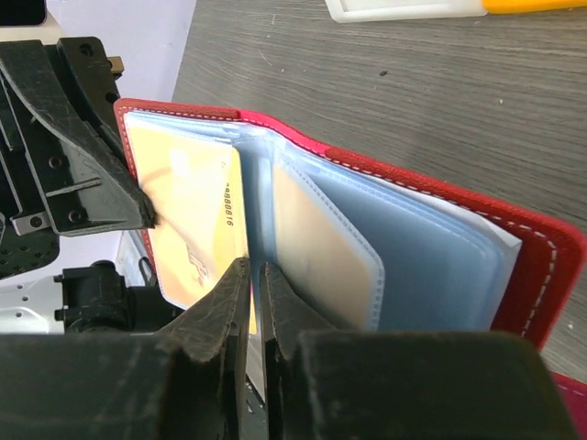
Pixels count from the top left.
4 inches: is the red card holder located at (537,266) farther than that from the camera? -> no
Tell me how far into the scene the tan credit card located at (188,192) sits, measured from the camera. -> roughly 5.7 inches
How far from the camera would you say the table located at (440,101) is? -> roughly 10.2 inches
Say how much deeper the point at (408,114) sits than the point at (488,134). -> roughly 1.7 inches
I want to know how far the point at (60,183) is from the camera. -> roughly 7.0 inches
checking depth order, the point at (448,83) or the point at (560,335) nearer the camera? -> the point at (560,335)
how far away is the point at (436,164) from the camera in this shot -> roughly 10.1 inches
